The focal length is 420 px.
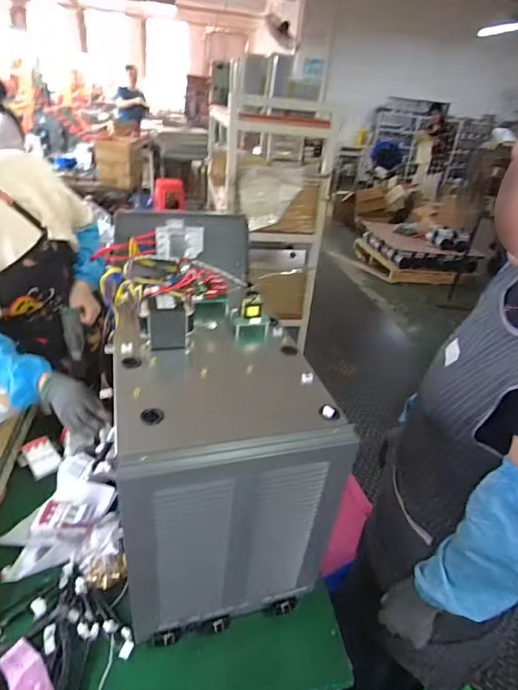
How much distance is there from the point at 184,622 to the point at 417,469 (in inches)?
18.92

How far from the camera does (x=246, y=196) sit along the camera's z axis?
2.08m

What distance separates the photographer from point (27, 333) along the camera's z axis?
1145 mm

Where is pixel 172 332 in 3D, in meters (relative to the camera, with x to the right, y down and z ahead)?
(-0.140, -0.021, 0.673)

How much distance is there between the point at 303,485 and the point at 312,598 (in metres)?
0.34

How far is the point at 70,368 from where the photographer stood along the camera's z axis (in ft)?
3.95

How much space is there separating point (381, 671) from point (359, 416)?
1.82 m

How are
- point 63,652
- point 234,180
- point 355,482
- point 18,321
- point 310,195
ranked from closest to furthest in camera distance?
point 63,652, point 18,321, point 355,482, point 234,180, point 310,195

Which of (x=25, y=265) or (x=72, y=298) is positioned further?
(x=72, y=298)

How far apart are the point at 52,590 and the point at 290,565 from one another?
0.44 metres

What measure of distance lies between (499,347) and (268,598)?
55.3cm

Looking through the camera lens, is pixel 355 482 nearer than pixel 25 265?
No

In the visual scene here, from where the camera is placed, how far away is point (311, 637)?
28.15 inches

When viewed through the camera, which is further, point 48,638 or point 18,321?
point 18,321

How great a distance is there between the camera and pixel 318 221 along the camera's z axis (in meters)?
2.18

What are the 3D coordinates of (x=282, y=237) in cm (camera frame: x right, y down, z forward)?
(15.2, -68.9, 266.2)

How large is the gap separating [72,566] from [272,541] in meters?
0.43

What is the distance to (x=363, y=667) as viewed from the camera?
40.18 inches

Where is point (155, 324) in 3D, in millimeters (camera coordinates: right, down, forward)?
(-168, -33, 673)

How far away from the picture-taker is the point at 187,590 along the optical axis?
0.62 meters

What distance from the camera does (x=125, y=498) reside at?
0.49 m

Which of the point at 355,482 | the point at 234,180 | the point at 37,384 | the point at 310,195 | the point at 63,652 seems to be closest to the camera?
the point at 63,652

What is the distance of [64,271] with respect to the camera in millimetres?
1099
